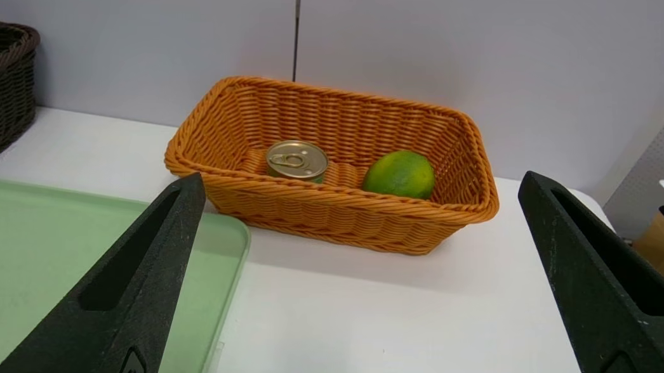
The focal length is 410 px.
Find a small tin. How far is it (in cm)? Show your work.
Position in the image: (294, 157)
Edges: (266, 155), (327, 164)
Span in pixels = sqrt((327 - 266)^2 + (164 - 155)^2) = 62 px
Actual span: about 6.6 cm
Distance from the camera = focal length * actual span / span in pixels = 410 * 6.6 / 62 = 43.6 cm
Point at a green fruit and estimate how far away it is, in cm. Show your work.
Position in the image: (399, 176)
Edges: (368, 168), (434, 177)
Span in pixels = sqrt((434 - 368)^2 + (177 - 168)^2) = 67 px
Actual span: about 6.7 cm
Distance from the camera = focal length * actual span / span in pixels = 410 * 6.7 / 67 = 41.0 cm
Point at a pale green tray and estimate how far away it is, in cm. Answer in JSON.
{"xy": [15, 247], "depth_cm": 37.9}
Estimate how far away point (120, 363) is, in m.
0.074
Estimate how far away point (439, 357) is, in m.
0.343
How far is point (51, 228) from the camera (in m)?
0.403
